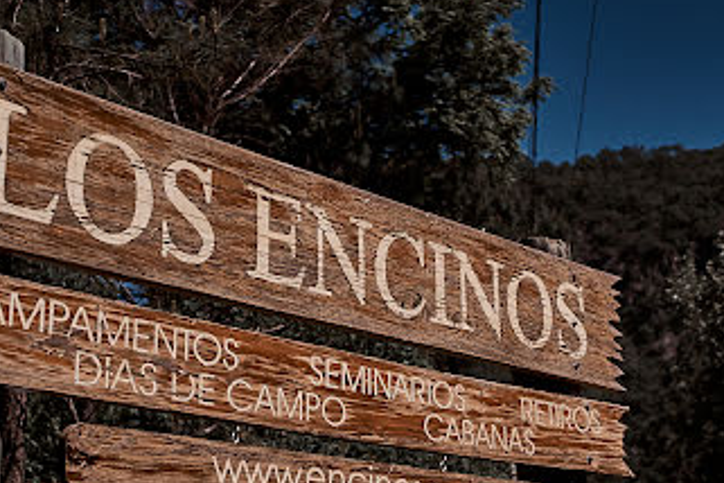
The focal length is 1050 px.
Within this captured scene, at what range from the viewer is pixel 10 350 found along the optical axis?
2927 mm

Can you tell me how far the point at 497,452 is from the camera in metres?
4.37

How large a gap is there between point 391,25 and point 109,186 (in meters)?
16.7

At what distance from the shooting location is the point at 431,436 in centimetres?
410

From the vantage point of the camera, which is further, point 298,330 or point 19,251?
point 298,330

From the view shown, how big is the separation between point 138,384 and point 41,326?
0.35m

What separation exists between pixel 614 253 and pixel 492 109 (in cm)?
4729

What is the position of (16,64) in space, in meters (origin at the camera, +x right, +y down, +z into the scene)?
(-1.09, -0.56, 3.34)

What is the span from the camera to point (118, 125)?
11.3 ft

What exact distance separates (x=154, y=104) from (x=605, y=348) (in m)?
8.24

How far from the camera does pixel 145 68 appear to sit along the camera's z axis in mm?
10696

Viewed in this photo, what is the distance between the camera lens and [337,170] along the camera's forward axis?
62.1 ft

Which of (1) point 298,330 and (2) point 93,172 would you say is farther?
(1) point 298,330

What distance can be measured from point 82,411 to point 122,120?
31.2 feet

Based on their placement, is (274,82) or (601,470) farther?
(274,82)

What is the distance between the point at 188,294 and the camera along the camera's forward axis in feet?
11.6

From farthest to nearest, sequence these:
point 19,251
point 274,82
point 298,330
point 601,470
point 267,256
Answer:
point 274,82 → point 298,330 → point 601,470 → point 267,256 → point 19,251

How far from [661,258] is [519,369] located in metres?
63.0

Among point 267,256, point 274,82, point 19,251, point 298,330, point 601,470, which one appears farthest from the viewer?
point 274,82

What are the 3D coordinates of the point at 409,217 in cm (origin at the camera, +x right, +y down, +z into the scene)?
(20, -10, 443)

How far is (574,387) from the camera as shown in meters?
5.13

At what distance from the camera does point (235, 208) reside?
3.75 meters

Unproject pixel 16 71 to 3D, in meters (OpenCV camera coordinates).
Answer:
(-1.05, -0.52, 3.22)
